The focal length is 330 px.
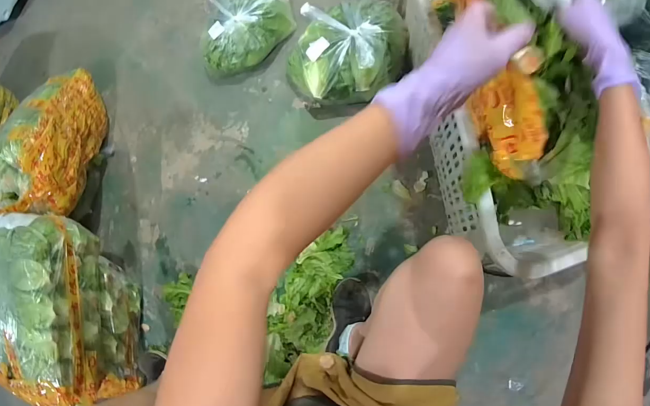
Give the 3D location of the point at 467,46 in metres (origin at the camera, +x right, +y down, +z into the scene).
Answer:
(0.107, -0.119, 0.210)

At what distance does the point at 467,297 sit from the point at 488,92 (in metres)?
0.266

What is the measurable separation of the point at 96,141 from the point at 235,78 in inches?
19.71

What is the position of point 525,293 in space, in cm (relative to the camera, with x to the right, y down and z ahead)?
(51.0, 25.6, 71.0)

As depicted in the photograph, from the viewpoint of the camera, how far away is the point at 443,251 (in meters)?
0.385

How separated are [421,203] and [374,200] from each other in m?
0.122

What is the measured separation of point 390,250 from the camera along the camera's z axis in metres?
0.798

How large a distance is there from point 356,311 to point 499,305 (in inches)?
14.74

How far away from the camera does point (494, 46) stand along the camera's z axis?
20.6 cm

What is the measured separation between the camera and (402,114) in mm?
222

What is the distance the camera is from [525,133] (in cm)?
33.2

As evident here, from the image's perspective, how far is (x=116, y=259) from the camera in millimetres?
866

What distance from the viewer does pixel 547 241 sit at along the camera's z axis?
1.635 ft

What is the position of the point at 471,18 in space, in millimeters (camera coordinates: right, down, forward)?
(122, -156, 222)

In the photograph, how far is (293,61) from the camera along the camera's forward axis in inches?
32.16

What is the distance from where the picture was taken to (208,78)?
0.894 meters

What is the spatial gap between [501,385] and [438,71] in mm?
901

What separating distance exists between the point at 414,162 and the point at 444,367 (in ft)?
1.803
